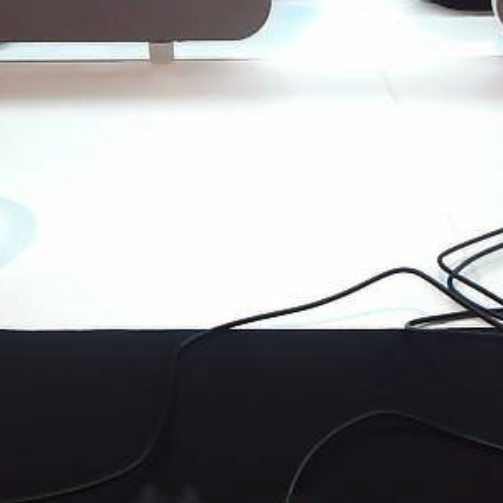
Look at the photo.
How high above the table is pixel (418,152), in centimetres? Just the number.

0.0

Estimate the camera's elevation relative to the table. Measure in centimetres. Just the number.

22.6

